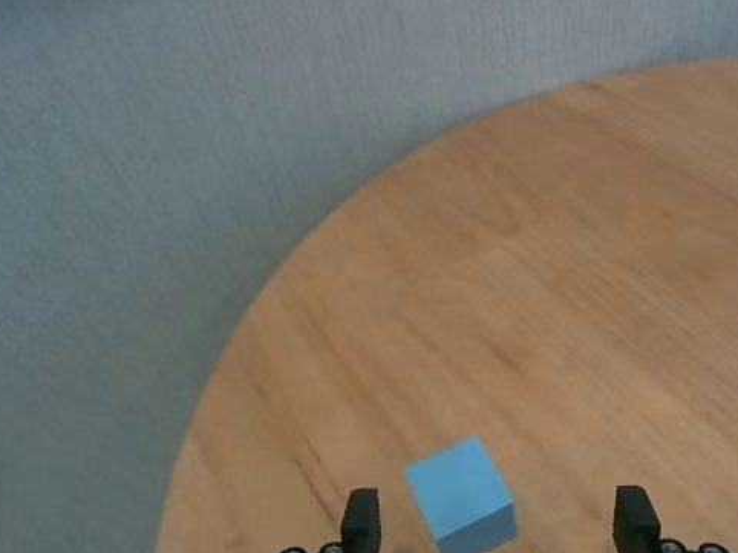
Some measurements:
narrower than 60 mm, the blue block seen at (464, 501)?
yes
